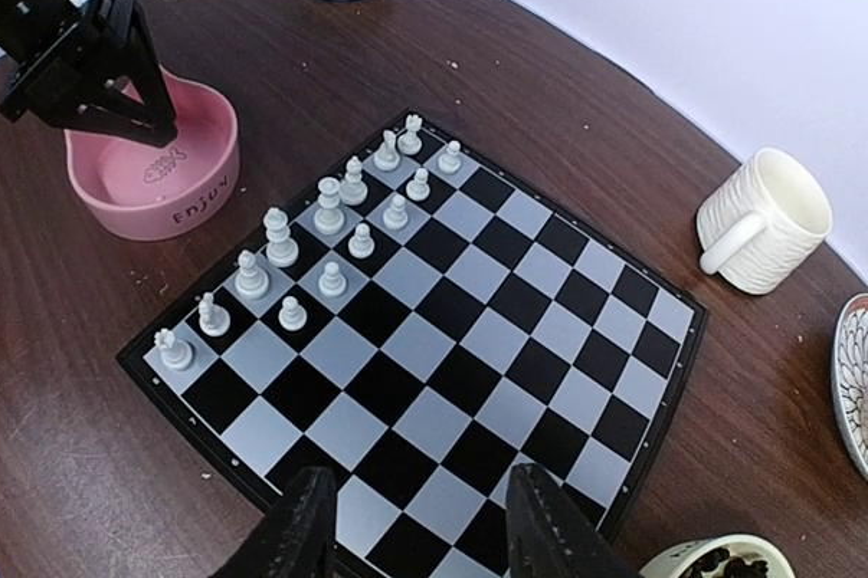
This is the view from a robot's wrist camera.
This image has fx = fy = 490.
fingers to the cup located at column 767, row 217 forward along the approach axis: 21.3 centimeters.
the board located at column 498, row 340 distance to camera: 27.9 centimeters.
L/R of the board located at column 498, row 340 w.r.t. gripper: Right.
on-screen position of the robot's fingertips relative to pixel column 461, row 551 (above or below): Above.
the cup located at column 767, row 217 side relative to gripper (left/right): Right.
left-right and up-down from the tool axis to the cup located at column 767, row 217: 25.8 centimeters to the right / 2.4 centimeters down.
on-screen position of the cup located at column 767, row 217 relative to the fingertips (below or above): Above.
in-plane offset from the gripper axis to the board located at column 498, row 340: 4.7 centimeters to the right / 8.5 centimeters down.
